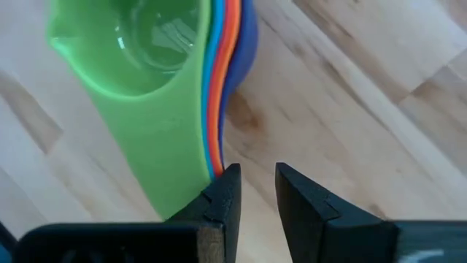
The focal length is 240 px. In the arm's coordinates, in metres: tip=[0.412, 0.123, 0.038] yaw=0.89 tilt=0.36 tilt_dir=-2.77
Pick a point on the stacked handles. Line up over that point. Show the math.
Stacked handles: pixel (216, 146)
Going straight down, the gripper lands at: (275, 150)
Gap right in the picture ≈ -0.016 m
Gap up in the picture ≈ 0.014 m
Picture right, in the arm's axes = (cos(yaw), sin(yaw)) = (cos(0.89), sin(0.89)) = (0.629, 0.777)
Picture up, in the arm's axes = (-sin(yaw), cos(yaw)) = (-0.777, 0.629)
Move = gap right * picture right + gap up * picture up = -0.016 * (0.629, 0.777) + 0.014 * (-0.777, 0.629) = (-0.021, -0.004) m
Target = tip + move = (0.412, 0.123) + (-0.021, -0.004) = (0.391, 0.119) m
Length of the move = sqrt((-0.021)^2 + (-0.004)^2) = 0.021 m
Lined up before the move (within 0.02 m)? 0.021 >= 0.02, so no
